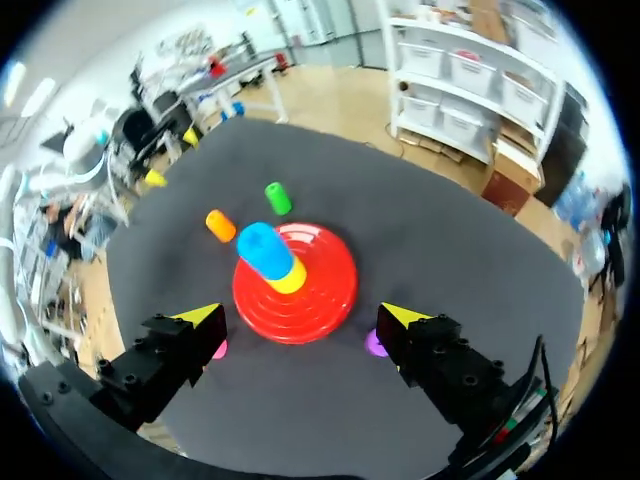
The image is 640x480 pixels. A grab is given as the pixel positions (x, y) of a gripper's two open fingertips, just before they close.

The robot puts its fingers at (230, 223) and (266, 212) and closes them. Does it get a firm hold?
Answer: No

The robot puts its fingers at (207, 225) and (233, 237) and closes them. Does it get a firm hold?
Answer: Yes

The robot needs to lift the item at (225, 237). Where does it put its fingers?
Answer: [[212, 239], [233, 217]]

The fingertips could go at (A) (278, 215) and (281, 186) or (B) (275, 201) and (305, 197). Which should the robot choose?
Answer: A

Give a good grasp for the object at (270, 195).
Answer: [[265, 201], [294, 197]]

